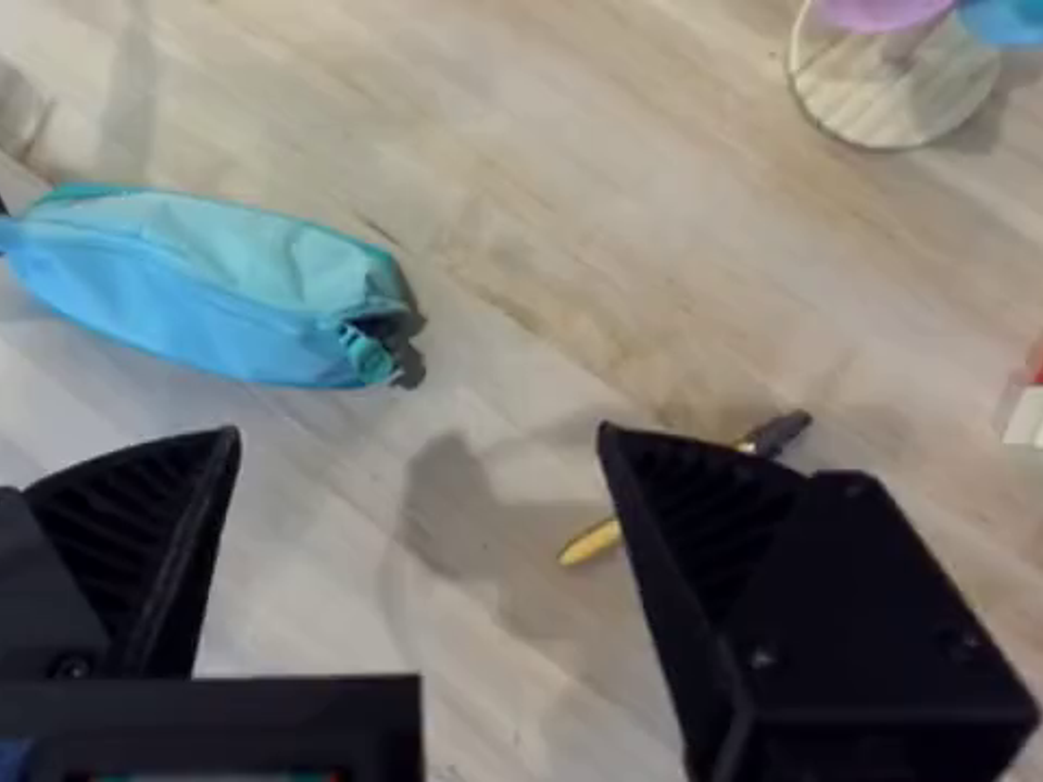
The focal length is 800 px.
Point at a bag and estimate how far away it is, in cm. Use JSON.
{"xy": [218, 283], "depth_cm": 38.0}
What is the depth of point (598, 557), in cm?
42.3
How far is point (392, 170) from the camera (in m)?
0.451
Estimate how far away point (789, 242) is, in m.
0.418
